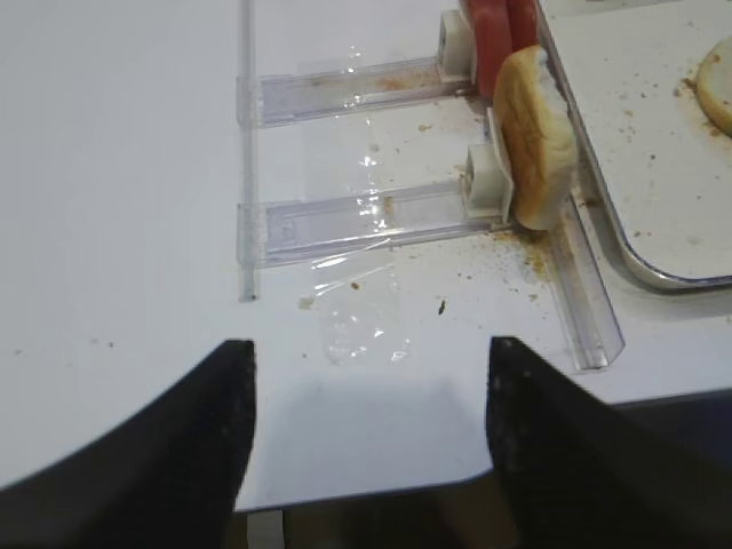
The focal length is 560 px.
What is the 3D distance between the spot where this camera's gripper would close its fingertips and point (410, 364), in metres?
0.163

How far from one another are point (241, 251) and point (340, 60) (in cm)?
15.5

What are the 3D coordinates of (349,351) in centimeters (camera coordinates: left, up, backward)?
(0.9, -5.3, -28.6)

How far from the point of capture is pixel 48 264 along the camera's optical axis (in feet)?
1.074

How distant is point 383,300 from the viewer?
29.8 centimetres

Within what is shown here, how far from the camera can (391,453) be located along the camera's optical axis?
0.261 meters

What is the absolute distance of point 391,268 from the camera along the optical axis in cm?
30.6

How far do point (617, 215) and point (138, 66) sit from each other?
12.95 inches

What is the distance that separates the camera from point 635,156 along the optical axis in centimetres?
32.4

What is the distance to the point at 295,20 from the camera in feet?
1.337

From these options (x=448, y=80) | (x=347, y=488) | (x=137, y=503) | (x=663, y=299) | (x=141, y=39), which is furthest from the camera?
(x=141, y=39)

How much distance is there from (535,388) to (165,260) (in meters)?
0.270

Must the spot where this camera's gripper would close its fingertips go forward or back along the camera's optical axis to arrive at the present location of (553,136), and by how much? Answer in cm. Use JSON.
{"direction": "forward", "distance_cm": 12.2}

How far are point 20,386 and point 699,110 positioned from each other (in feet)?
1.345

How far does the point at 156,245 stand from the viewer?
327mm

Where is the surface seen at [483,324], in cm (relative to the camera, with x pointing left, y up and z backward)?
(-5.9, -3.9, -28.7)

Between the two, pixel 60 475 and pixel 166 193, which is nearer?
pixel 60 475

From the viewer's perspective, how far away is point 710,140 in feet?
1.064

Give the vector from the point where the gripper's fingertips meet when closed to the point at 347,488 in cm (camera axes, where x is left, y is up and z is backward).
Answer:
(1.0, -8.1, -13.4)

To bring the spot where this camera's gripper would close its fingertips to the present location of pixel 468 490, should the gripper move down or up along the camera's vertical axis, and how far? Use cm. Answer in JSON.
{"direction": "down", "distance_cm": 8.1}

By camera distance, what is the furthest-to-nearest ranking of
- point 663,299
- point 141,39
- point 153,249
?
point 141,39 → point 153,249 → point 663,299

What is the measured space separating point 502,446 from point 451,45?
0.911ft

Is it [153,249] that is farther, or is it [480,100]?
[480,100]

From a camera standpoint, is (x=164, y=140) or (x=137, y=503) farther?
(x=164, y=140)

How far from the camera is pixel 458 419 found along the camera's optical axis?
26.5cm

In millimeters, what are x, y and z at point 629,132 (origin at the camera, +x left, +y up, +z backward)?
(-154, 68, -332)

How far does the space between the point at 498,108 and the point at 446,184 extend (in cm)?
5.5
